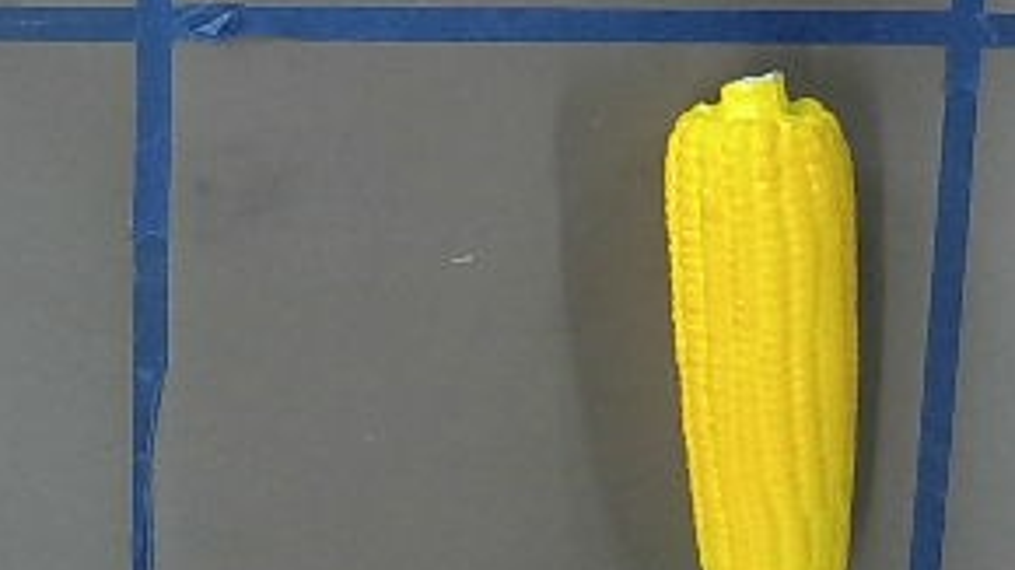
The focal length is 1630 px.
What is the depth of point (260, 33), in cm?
46.0
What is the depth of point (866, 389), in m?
0.484
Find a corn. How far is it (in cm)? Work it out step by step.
Position in the image: (757, 180)
Edge pixels: (685, 400), (857, 392)
Span in pixels = sqrt((857 - 685)^2 + (400 - 392)^2) = 172 px
Real span ≈ 4.6 cm
Distance from the camera = focal length * real span / span in pixels = 1630 * 4.6 / 172 = 43.6 cm
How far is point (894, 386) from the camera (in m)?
0.484
